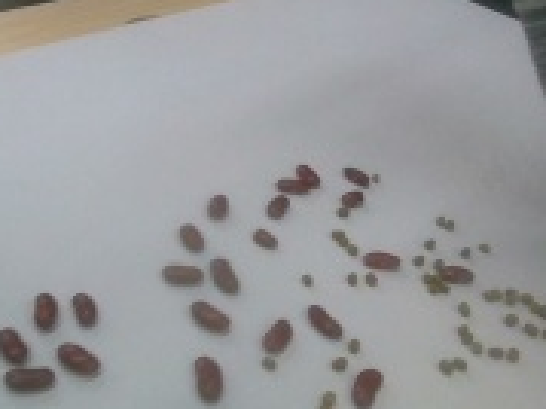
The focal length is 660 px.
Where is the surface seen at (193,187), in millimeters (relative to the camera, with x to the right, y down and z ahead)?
(-39, -8, 316)

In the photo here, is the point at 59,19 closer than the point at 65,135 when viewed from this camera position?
No

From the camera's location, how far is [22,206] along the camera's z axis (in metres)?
0.286

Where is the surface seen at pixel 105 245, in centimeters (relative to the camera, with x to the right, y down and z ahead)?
(-7.2, 1.7, 27.6)

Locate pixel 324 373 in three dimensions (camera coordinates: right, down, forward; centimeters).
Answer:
(1.8, 6.1, 24.5)

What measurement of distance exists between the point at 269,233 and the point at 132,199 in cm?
6.5

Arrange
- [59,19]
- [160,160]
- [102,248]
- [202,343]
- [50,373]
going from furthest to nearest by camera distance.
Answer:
[59,19], [160,160], [102,248], [202,343], [50,373]

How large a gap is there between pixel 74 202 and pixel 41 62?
13.6cm

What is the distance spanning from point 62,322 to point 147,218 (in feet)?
0.224

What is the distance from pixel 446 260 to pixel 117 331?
150mm

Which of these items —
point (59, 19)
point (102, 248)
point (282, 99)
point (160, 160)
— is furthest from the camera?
point (59, 19)

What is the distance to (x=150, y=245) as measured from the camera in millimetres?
280

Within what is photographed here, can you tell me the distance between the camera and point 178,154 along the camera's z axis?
33.7 centimetres

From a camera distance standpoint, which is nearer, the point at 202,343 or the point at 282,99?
the point at 202,343

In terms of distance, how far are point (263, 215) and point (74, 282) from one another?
0.094 meters

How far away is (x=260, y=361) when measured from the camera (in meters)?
0.244

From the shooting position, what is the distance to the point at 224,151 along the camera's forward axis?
34.5 centimetres

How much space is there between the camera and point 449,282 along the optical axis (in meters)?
0.295

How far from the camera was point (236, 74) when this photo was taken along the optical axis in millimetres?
414

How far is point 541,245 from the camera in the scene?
32.6 centimetres

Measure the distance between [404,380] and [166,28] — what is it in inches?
11.80

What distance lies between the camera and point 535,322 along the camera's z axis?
0.286 meters
